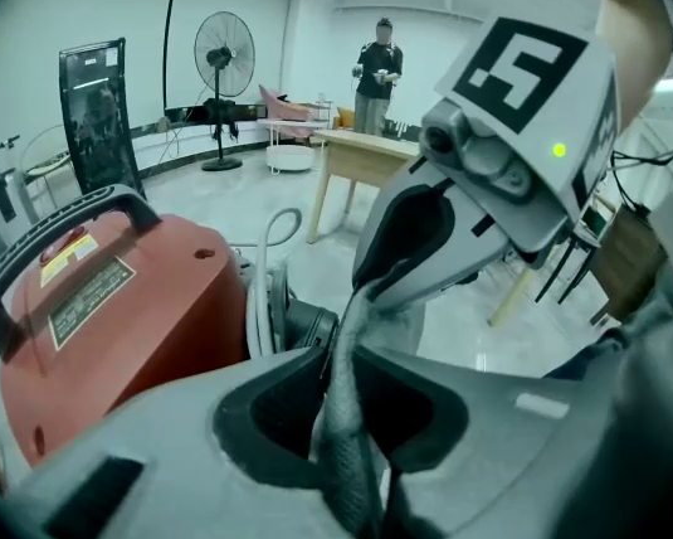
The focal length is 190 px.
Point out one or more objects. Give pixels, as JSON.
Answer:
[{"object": "person", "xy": [378, 68]}, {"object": "tall dark panel", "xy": [92, 111]}, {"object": "white wall", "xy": [47, 11]}, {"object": "pedestal fan", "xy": [224, 54]}]

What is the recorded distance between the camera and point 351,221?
106.4 cm

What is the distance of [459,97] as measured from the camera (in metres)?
0.068

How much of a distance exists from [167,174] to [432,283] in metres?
2.299

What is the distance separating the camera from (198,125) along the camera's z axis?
1506 mm

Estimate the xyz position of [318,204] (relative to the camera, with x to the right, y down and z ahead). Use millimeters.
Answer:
(-71, -262, 734)

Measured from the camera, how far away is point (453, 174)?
97mm

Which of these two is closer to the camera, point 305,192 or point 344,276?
point 344,276

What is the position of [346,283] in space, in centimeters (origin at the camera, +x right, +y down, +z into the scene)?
(3.7, 5.4, 70.3)

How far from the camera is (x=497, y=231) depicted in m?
0.079

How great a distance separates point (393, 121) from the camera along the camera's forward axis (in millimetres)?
2670

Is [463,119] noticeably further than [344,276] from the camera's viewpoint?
No

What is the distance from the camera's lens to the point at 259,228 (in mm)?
883

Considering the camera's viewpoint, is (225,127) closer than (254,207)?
No

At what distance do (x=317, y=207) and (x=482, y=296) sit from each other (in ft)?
2.740

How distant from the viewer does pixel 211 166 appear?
1.456m

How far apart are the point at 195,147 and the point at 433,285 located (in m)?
2.531

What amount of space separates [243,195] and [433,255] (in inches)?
51.96
